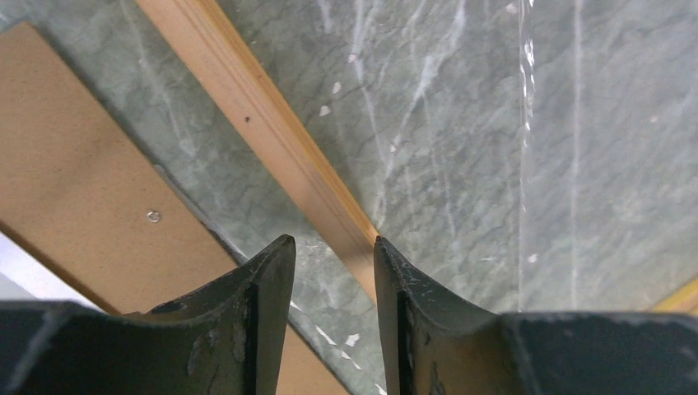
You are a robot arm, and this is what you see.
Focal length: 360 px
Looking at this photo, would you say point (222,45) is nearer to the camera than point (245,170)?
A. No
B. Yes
B. Yes

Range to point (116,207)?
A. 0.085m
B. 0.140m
B. 0.140m

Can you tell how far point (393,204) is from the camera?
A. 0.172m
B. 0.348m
A. 0.172m

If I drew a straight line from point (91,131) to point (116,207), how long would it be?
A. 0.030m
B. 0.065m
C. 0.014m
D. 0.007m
A. 0.030m

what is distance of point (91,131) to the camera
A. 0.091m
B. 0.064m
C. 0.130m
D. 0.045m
C. 0.130m

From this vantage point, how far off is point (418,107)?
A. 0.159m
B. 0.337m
A. 0.159m

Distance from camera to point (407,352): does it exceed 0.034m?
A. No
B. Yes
B. Yes

